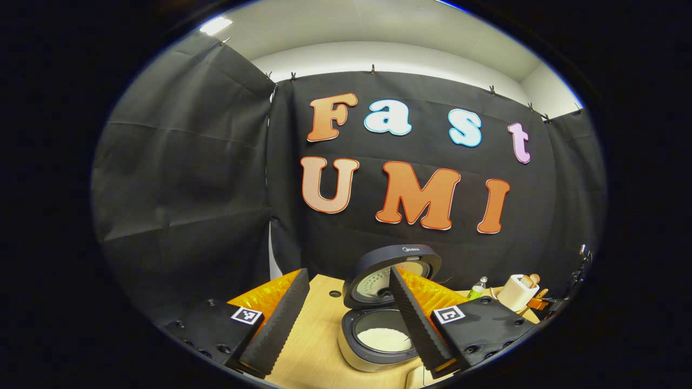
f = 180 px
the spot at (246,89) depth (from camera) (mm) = 668
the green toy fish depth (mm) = not visible
